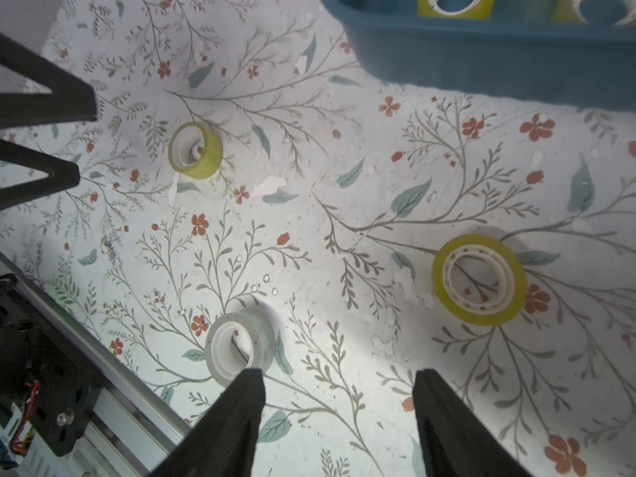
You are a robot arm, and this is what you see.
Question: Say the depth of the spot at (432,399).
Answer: 3.2 inches

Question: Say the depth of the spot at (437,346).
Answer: 6.3 inches

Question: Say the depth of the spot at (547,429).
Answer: 5.3 inches

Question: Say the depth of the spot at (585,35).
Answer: 3.7 inches

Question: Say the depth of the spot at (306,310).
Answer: 7.7 inches

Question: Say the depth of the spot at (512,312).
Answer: 5.4 inches

